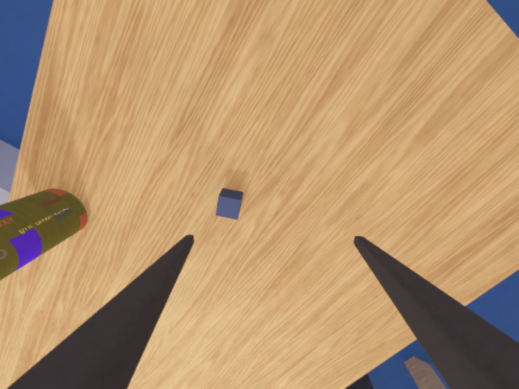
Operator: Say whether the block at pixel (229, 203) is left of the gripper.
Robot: yes
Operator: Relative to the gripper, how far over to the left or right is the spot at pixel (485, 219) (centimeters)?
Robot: right: 24.4 cm
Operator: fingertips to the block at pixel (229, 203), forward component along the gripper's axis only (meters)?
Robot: around 0.076 m
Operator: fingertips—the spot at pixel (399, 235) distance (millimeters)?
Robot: around 191 mm
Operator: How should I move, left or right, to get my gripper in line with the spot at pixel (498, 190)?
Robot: right
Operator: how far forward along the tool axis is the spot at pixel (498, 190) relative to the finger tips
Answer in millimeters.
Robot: around 95 mm
